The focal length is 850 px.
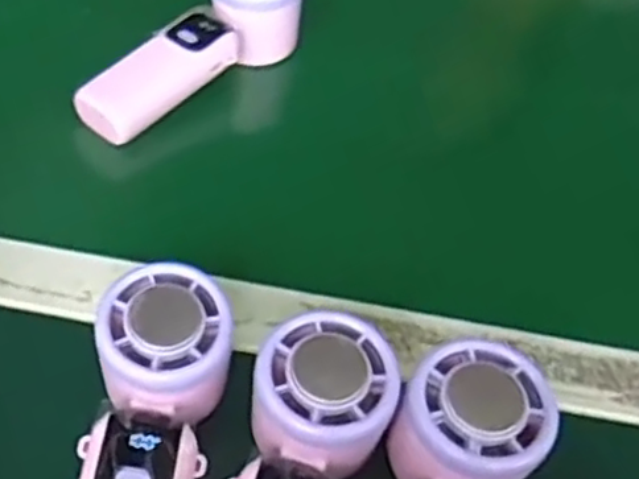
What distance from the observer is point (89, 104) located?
0.481 metres

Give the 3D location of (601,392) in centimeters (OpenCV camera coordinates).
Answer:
(12.6, 7.0, 41.5)

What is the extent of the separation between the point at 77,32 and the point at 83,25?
1.0cm

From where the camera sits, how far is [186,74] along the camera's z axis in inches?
19.91

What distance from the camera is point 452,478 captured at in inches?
13.13

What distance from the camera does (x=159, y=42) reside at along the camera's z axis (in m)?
0.505

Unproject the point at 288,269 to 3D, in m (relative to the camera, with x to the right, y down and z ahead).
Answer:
(-0.035, 0.029, 0.833)

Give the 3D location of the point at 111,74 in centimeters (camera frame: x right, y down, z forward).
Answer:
(-12.4, -9.7, 49.0)

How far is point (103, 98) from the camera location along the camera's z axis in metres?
0.482

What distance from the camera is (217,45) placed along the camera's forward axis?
1.694ft

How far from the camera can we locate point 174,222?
648 millimetres

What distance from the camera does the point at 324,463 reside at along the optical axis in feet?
1.106

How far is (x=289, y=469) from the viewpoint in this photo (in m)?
0.325
